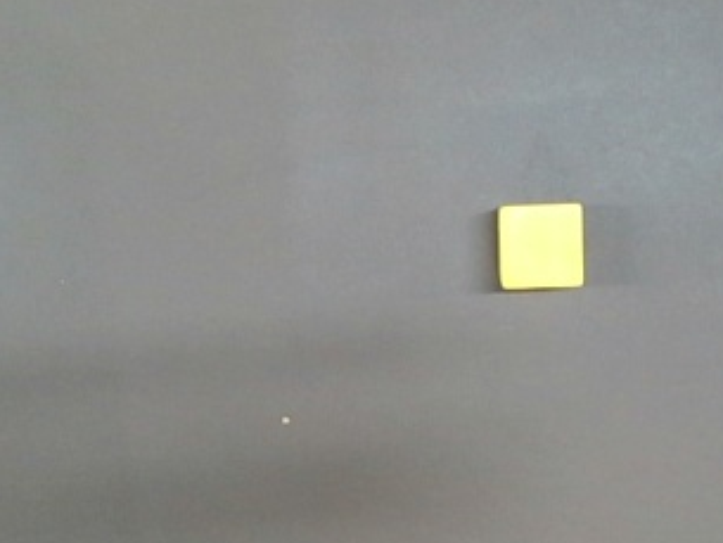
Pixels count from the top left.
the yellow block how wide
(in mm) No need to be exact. 50 millimeters
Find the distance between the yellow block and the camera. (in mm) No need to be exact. 556 millimeters
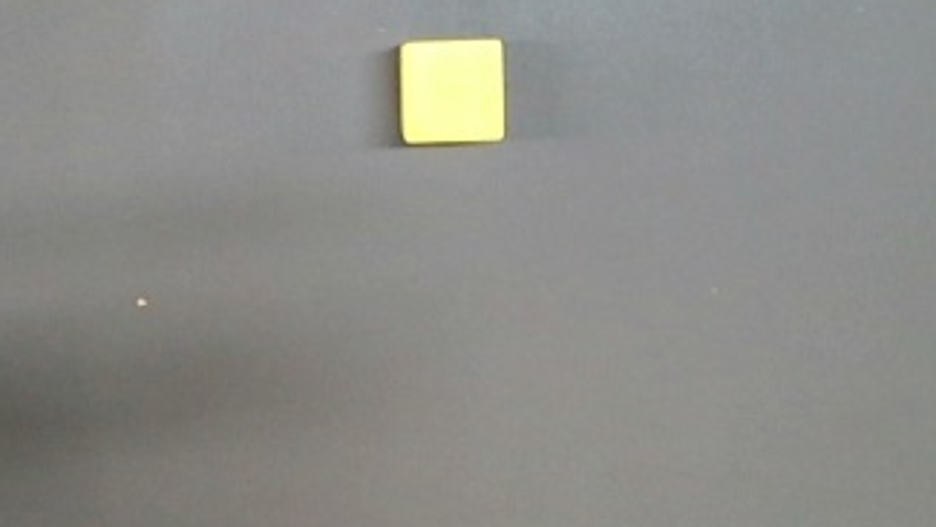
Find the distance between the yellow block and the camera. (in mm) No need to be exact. 555 millimeters
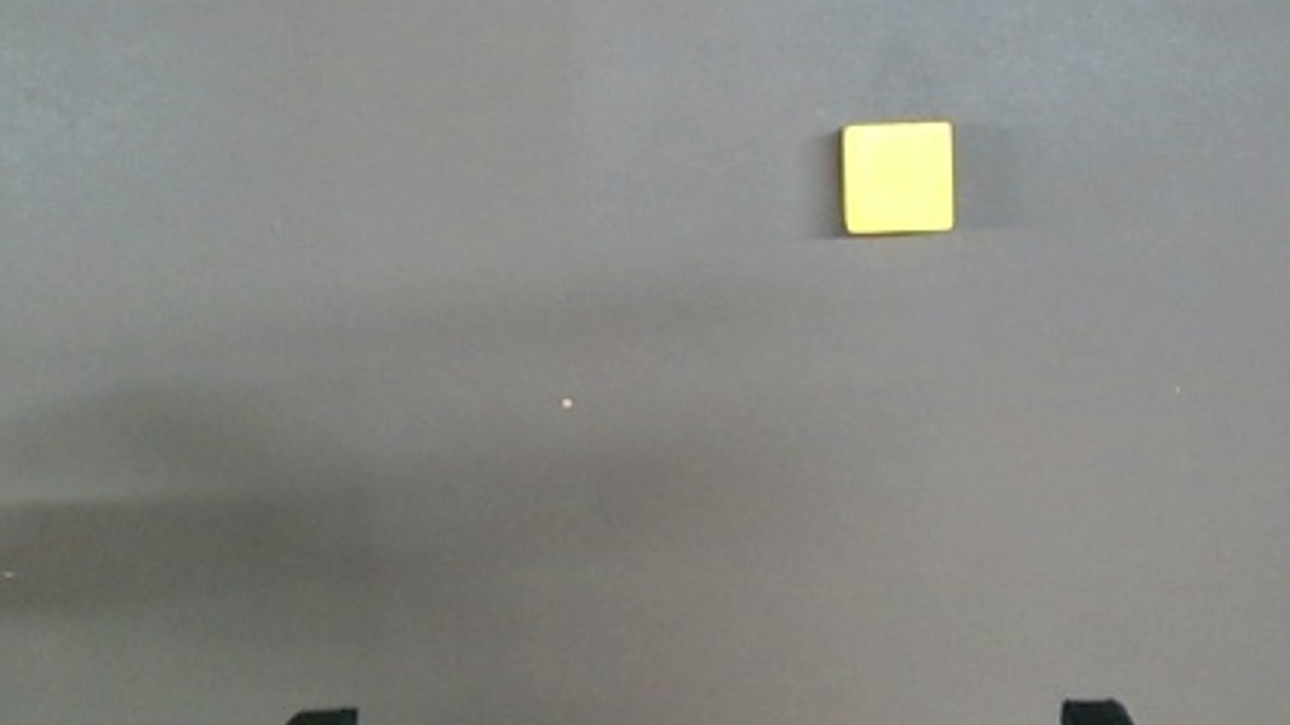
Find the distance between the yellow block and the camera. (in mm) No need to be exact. 555 millimeters
